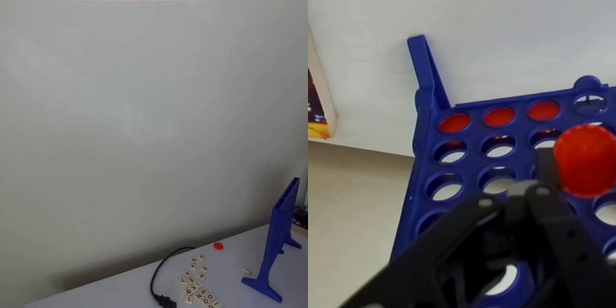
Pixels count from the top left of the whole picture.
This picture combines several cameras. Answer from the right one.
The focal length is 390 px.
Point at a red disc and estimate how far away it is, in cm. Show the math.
Position in the image: (588, 159)
Edge pixels: (582, 125), (597, 196)
Apparent size = sqrt((597 - 582)^2 + (196 - 125)^2) = 73 px
Real size ≈ 3.2 cm
Depth = focal length * real size / apparent size = 390 * 3.2 / 73 = 17.1 cm
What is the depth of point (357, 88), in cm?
35.5
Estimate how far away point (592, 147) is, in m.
0.171
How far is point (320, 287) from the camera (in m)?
0.351
